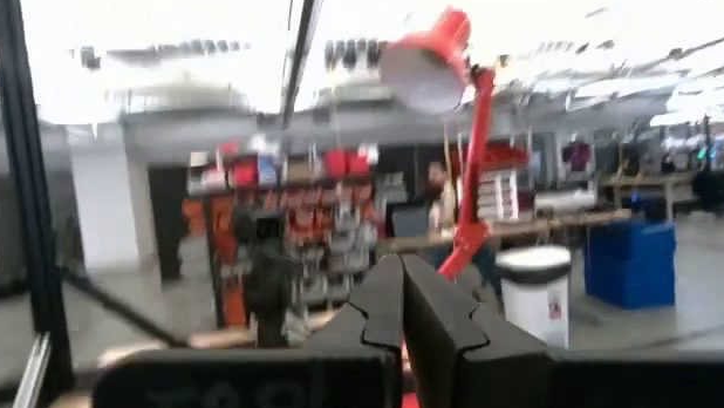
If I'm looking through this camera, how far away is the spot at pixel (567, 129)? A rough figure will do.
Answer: 4.7 metres
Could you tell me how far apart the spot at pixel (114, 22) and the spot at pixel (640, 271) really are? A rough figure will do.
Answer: 4.7 metres
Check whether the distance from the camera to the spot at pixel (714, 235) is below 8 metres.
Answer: yes
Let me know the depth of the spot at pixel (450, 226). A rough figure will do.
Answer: 2.6 metres
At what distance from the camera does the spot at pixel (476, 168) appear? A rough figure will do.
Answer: 0.5 metres
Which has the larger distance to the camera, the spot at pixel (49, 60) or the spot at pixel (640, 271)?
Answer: the spot at pixel (49, 60)
